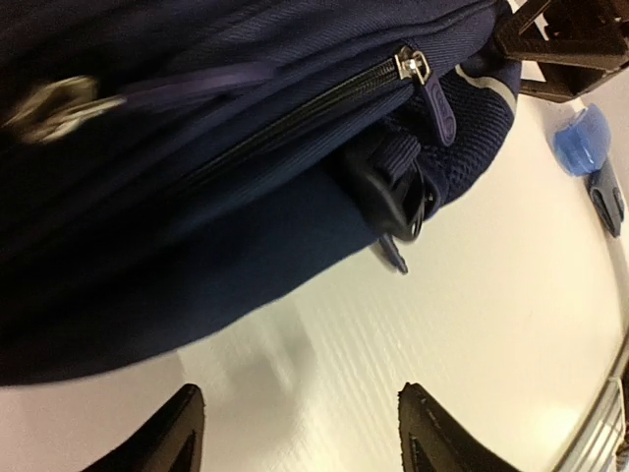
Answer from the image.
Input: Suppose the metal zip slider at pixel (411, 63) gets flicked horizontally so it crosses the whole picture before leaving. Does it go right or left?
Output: Left
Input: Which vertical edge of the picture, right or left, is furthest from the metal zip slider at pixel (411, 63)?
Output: Left
